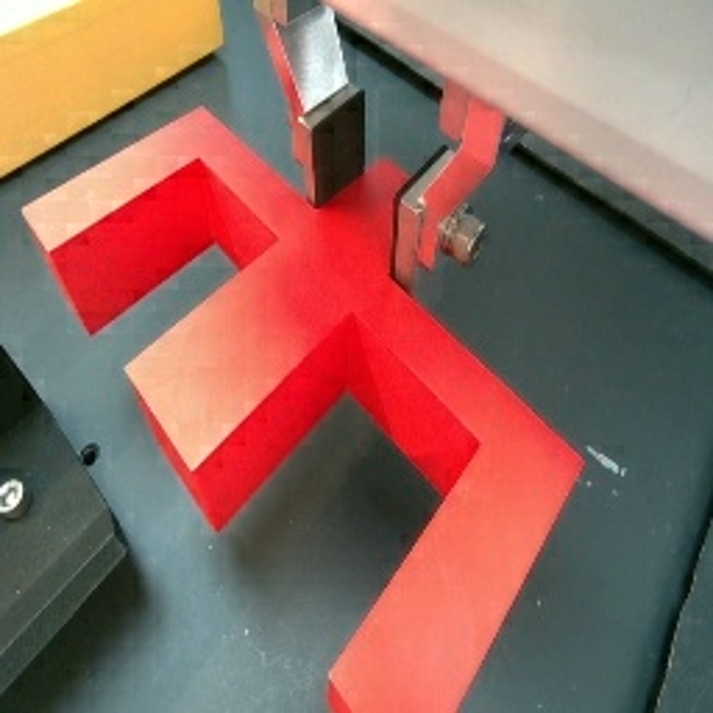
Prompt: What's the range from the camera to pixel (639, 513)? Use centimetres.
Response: 18.1cm

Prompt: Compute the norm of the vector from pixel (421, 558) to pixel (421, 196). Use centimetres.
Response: 6.7cm

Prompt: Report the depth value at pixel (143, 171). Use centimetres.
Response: 15.0cm

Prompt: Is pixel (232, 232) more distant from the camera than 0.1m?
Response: Yep

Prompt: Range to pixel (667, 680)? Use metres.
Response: 0.146m

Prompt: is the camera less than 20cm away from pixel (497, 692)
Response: Yep

